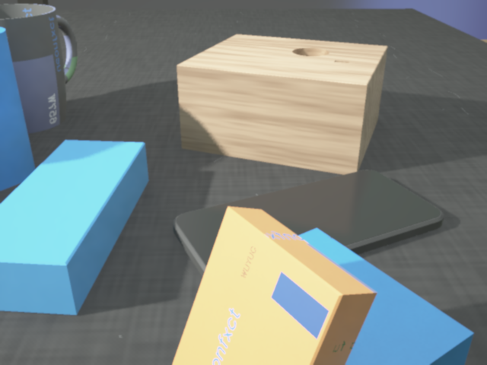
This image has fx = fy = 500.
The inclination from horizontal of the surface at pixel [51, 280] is 90°.
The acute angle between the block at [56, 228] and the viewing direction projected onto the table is 4°.
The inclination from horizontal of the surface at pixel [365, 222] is 0°.
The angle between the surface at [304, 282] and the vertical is 23°.
